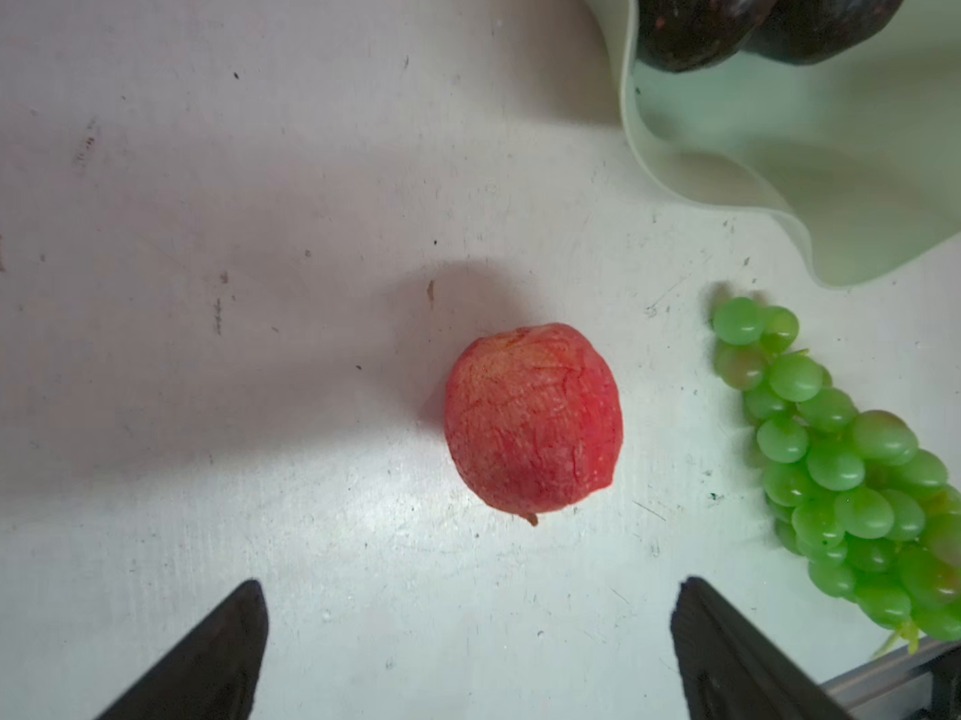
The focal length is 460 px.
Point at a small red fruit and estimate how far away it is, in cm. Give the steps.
Position in the image: (532, 419)
Endpoints: (452, 457), (614, 379)
Apparent span = sqrt((614 - 452)^2 + (457 - 379)^2) = 180 px
Physical span: about 5.2 cm
Depth = focal length * physical span / apparent span = 460 * 5.2 / 180 = 13.3 cm
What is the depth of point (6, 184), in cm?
12.3
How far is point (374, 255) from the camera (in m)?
0.155
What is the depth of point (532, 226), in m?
0.171
